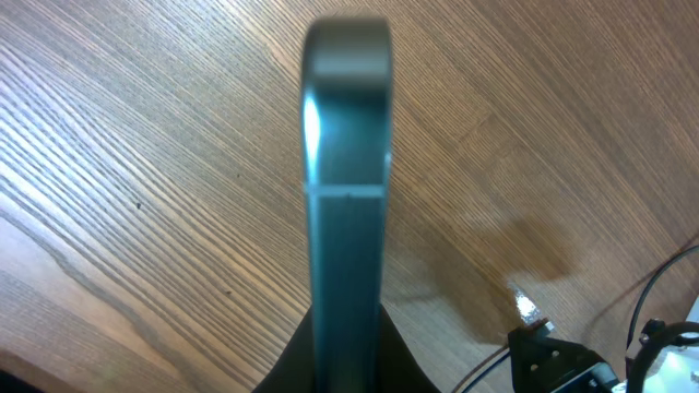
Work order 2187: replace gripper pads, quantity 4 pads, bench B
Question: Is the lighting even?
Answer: No, the left side of the surface has a bright, pale glare.

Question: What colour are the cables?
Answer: Black

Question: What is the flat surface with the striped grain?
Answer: It is a wood-grain surface, like a tabletop or floor.

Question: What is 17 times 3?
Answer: 51

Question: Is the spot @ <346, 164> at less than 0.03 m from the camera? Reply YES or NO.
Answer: NO

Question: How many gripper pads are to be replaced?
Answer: The work order calls for 4 pads.

